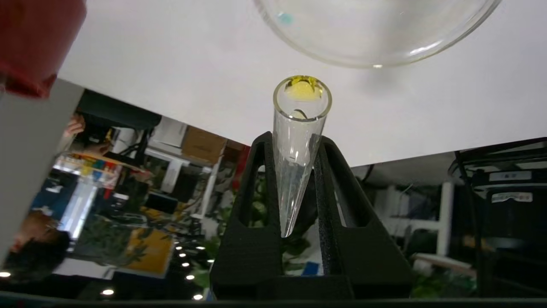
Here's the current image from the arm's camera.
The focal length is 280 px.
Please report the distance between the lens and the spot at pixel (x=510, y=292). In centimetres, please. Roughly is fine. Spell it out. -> Thirty centimetres.
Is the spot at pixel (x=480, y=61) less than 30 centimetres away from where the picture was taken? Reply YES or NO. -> YES.
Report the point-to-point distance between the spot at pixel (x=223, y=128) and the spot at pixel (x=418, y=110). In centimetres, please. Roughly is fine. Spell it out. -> Twenty-nine centimetres.
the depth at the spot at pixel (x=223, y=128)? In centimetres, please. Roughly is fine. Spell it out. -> Forty-five centimetres.
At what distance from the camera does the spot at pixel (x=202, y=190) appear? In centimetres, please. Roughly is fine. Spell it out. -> Three hundred five centimetres.
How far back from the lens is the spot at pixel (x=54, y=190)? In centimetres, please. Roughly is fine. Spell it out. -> Two hundred ninety-seven centimetres.
